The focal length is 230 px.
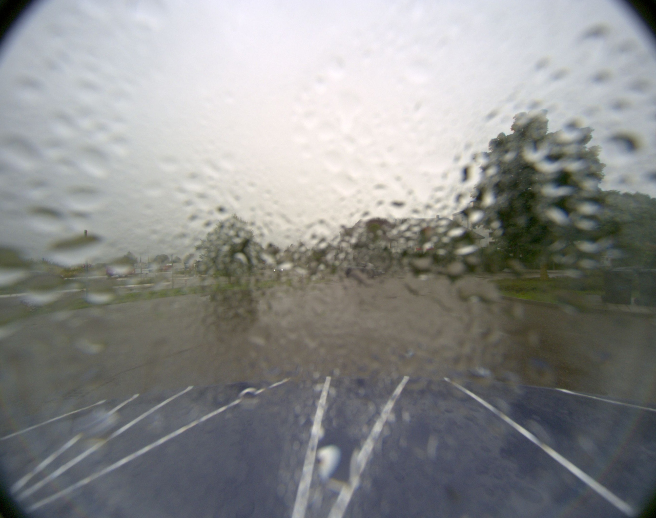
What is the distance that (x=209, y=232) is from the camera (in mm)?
17687

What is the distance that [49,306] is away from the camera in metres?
7.72

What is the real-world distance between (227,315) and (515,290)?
10290 millimetres

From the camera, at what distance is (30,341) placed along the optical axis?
511cm

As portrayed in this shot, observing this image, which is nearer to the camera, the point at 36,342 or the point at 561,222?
the point at 36,342

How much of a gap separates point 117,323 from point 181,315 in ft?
4.98

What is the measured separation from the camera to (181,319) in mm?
6814

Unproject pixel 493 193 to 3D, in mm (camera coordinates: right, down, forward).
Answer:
(7038, -2919, 9847)

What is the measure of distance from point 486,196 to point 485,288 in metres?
4.28

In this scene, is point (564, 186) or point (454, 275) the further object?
point (454, 275)

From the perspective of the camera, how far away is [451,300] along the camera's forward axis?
28.6 ft

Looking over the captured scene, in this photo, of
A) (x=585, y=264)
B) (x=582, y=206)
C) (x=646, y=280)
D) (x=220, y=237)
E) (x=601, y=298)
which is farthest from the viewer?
(x=585, y=264)

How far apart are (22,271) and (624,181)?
2209 inches

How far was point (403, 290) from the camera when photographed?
1172 cm

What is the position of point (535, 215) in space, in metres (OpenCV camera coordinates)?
(7.91, -1.75, 8.83)

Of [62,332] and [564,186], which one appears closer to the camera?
[62,332]

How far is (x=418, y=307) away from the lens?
7.79 metres

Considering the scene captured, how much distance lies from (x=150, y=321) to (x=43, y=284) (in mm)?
25968

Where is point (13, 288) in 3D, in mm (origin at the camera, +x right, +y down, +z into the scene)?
(-27936, 2385, 20381)

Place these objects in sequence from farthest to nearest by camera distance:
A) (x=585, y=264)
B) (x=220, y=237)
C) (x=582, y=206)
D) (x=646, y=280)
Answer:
1. (x=585, y=264)
2. (x=220, y=237)
3. (x=582, y=206)
4. (x=646, y=280)

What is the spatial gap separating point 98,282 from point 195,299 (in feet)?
74.6

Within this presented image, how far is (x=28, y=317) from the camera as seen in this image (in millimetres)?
7085

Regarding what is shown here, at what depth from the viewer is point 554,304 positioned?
6982 mm
